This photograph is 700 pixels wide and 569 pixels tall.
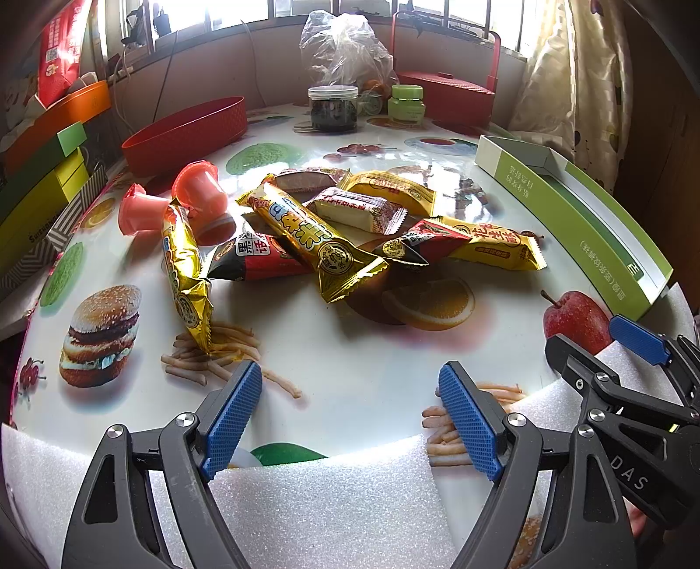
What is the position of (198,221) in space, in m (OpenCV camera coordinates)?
(-0.121, -0.059, 0.189)

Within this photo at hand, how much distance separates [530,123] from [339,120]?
0.650m

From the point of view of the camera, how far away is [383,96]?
37.4 centimetres

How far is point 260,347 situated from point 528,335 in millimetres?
150

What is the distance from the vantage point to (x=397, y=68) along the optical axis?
45.1cm

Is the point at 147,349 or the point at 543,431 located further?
the point at 147,349

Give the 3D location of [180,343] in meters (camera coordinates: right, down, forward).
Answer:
(-0.094, 0.028, 0.129)

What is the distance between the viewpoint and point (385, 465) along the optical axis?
91 millimetres

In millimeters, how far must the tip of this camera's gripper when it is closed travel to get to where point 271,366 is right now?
37

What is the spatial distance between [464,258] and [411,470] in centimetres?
12.7

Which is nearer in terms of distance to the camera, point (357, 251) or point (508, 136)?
point (357, 251)

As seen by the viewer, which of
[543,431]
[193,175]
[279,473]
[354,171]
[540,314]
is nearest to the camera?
[543,431]

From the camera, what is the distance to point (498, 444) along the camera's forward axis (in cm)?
6.1

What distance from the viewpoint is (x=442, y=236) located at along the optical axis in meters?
0.148

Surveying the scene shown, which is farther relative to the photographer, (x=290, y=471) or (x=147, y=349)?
(x=147, y=349)

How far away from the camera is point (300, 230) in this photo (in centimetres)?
14.8

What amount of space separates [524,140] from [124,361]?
2.823ft

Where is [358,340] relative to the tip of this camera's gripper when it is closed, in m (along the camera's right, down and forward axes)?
(0.006, -0.012, 0.001)

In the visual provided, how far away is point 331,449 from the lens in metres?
0.100

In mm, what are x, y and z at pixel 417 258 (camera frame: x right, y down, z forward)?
(36, -19, 137)

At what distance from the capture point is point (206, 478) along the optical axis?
5.5cm

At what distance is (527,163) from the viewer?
269 millimetres

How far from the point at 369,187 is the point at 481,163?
0.556ft

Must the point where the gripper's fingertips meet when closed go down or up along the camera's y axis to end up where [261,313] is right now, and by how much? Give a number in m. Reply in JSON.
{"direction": "up", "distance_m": 0.024}

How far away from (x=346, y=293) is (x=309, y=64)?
48.3 centimetres

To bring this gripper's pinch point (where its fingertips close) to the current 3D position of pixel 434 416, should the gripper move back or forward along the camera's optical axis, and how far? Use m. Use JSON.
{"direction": "back", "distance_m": 0.023}

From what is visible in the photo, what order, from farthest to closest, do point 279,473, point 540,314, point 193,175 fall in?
point 193,175, point 540,314, point 279,473
